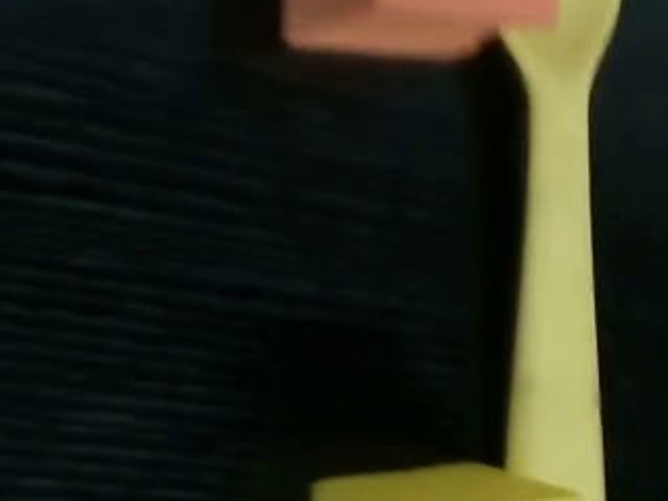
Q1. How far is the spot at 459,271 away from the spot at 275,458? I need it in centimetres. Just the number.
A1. 5.4

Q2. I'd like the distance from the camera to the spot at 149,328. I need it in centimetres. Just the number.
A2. 22.7

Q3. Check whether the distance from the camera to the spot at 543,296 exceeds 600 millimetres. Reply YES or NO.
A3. NO

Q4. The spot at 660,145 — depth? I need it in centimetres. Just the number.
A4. 28.0

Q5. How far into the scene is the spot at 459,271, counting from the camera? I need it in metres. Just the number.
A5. 0.255

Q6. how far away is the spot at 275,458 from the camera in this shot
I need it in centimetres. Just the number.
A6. 23.6

